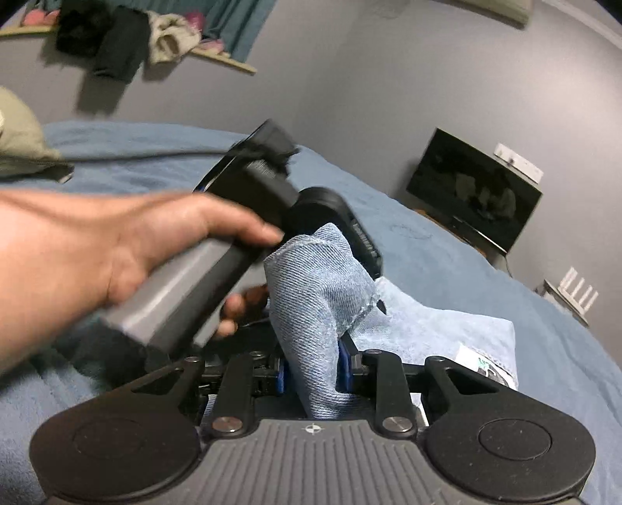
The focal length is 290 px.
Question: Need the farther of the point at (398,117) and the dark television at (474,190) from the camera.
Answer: The point at (398,117).

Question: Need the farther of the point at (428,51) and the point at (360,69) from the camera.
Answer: The point at (360,69).

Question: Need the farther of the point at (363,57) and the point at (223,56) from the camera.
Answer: The point at (363,57).

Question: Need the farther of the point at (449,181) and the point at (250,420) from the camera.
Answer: The point at (449,181).

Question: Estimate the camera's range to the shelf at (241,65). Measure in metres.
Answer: 1.56 meters.

